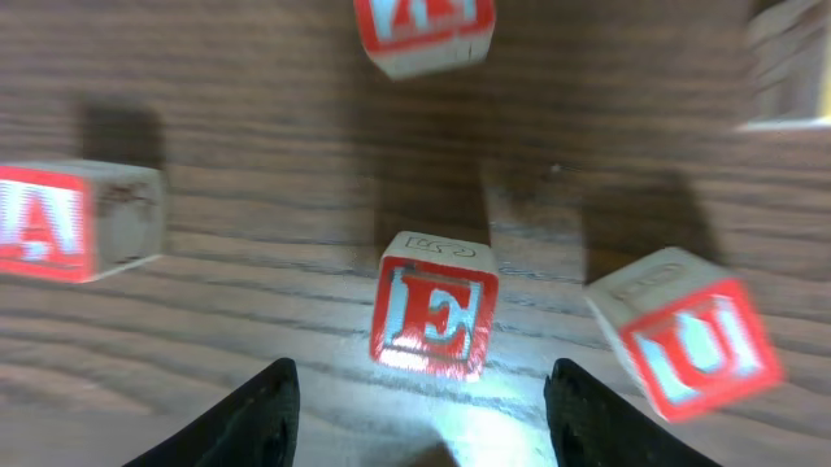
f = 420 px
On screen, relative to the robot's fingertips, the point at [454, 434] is lower.
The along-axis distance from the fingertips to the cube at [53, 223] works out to 3.1 cm.
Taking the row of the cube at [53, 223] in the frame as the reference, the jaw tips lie below it.
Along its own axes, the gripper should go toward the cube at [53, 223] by 9.8 cm to the left and 2.5 cm up.
